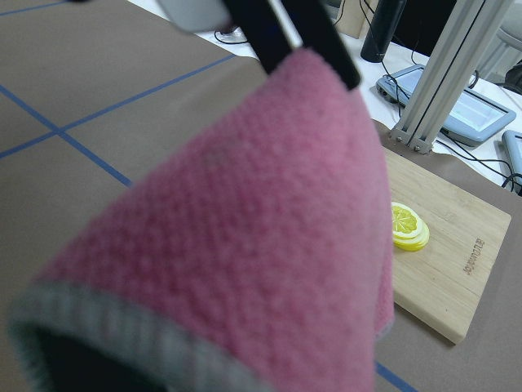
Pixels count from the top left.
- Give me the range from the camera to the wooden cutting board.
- approximately 0.427 m
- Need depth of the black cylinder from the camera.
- approximately 1.051 m
